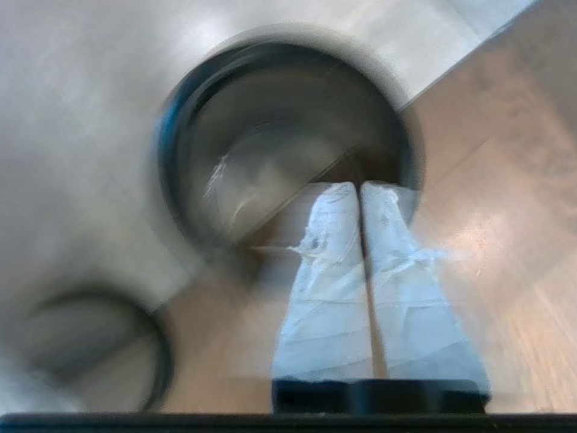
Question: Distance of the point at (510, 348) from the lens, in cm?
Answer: 59.3 cm

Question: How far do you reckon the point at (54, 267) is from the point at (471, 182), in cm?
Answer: 67.0 cm

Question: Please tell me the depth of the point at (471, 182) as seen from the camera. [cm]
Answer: 62.7 cm

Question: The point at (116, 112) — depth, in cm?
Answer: 64.3 cm

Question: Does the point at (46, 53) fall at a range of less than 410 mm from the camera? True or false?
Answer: False

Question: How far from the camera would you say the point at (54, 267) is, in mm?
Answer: 610 mm

